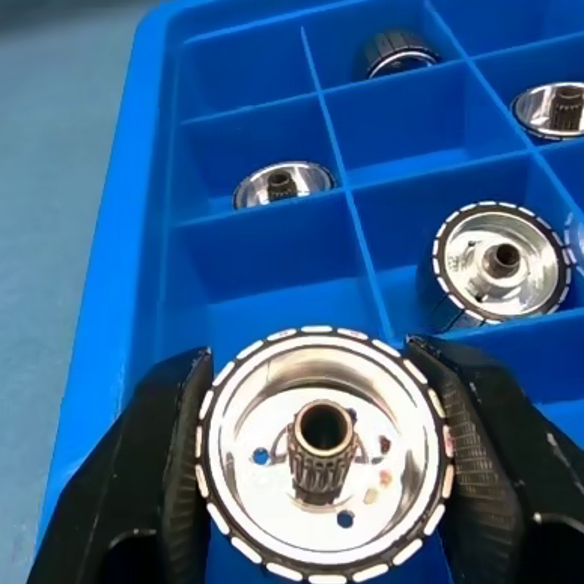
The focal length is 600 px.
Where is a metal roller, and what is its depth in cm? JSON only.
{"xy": [495, 265], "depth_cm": 14.6}
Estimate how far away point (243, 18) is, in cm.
23.5
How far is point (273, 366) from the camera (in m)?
0.096
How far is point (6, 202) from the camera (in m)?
0.265
